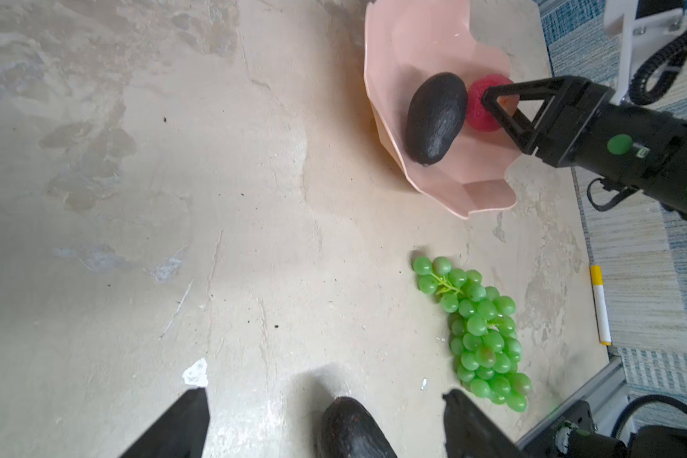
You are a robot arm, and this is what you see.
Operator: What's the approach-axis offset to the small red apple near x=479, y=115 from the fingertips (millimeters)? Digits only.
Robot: 289
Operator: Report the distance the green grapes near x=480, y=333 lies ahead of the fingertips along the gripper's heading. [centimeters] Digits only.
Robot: 16.7
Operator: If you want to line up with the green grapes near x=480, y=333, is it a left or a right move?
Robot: right
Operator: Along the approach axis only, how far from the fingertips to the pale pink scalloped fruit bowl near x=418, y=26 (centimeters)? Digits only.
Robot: 34.4
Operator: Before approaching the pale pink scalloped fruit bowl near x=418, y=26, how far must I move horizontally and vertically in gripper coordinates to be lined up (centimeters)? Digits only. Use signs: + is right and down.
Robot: 10.3, -13.3
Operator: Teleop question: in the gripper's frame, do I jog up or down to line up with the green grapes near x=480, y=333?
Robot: down
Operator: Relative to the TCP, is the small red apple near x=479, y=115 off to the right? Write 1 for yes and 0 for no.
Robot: 1
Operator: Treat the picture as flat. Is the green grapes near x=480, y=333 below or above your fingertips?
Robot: above
